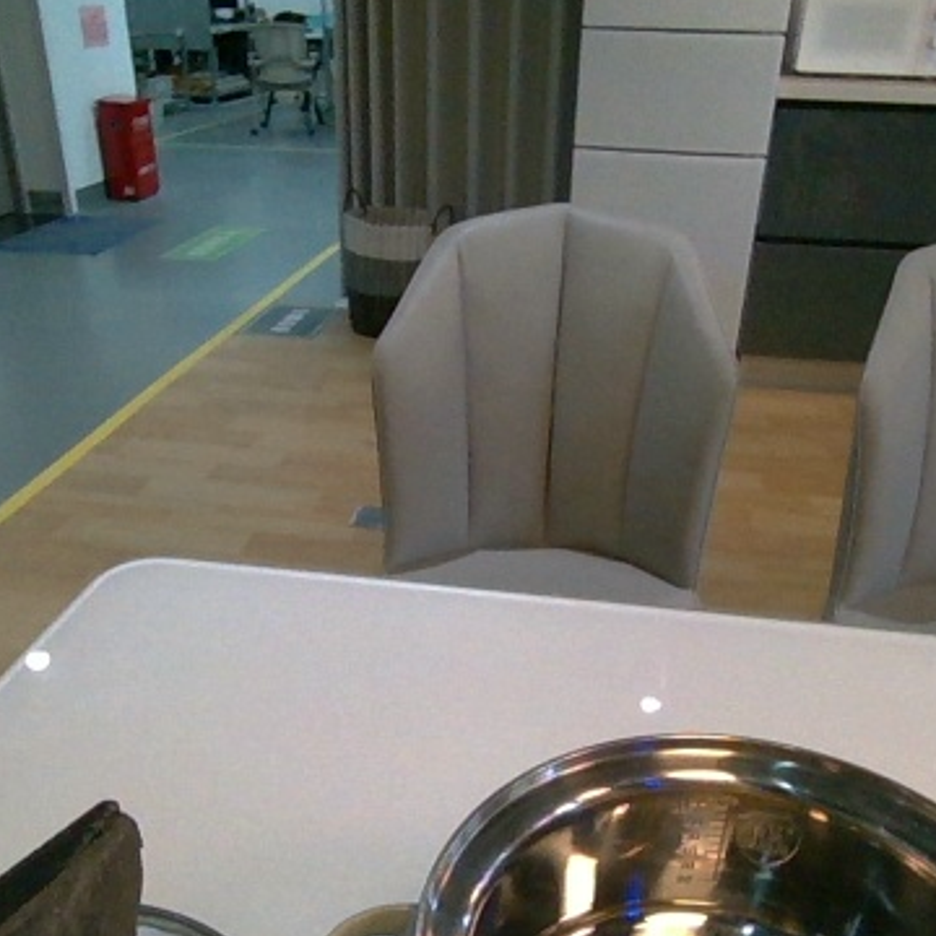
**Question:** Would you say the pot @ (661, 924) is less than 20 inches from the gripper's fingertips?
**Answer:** yes

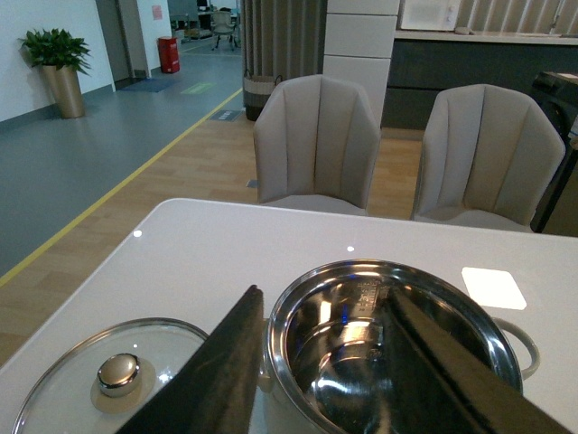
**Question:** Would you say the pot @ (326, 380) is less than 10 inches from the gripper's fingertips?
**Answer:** no

